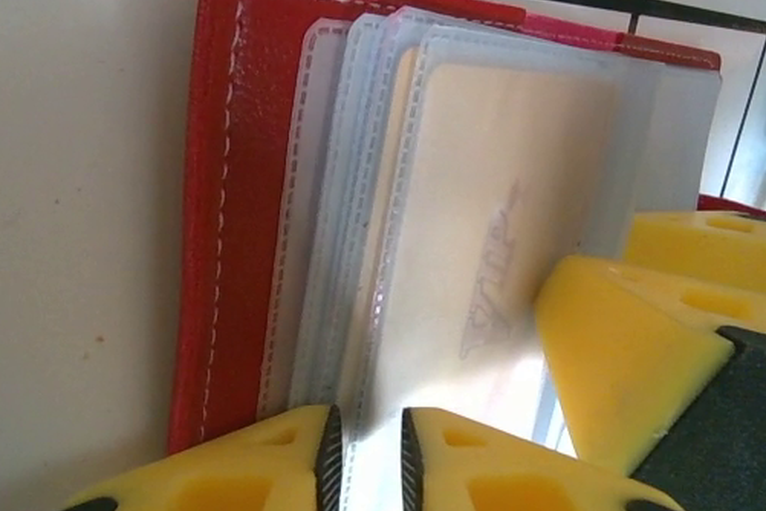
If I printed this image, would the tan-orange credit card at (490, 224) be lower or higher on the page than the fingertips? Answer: Higher
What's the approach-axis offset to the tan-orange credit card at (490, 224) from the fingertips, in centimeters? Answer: Approx. 2.2 cm
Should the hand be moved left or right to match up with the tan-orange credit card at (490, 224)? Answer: Right
